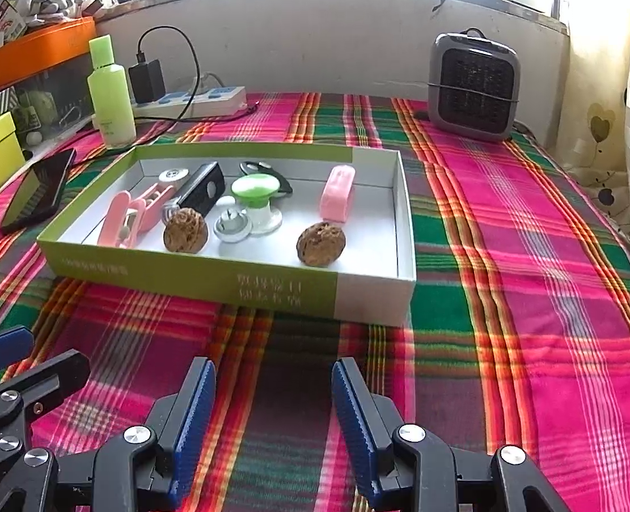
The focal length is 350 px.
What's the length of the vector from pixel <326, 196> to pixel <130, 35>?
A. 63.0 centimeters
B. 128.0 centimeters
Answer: A.
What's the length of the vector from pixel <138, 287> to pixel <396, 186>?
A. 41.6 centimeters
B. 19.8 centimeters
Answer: B.
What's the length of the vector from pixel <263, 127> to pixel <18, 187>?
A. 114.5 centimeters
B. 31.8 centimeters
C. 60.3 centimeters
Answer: B.
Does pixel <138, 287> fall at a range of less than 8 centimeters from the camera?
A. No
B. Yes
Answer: A.
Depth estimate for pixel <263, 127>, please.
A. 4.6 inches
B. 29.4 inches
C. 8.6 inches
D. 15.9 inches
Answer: D.
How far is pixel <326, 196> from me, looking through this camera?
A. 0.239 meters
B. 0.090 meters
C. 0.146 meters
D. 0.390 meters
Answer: A.
